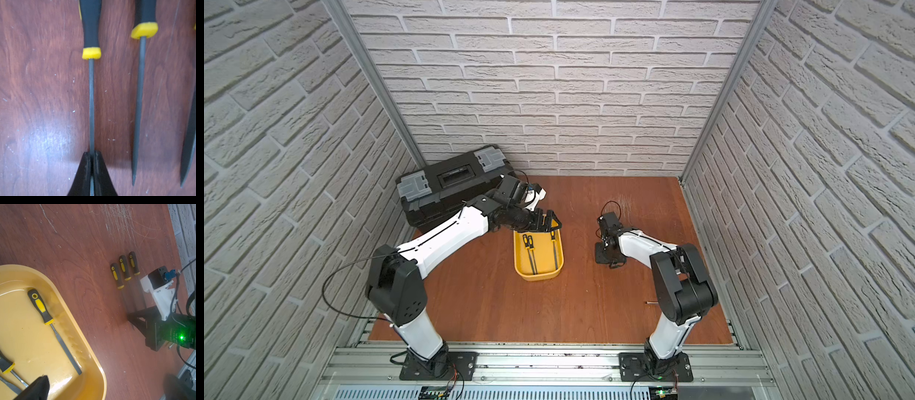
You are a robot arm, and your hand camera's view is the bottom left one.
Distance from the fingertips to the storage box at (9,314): 19.4 centimeters.
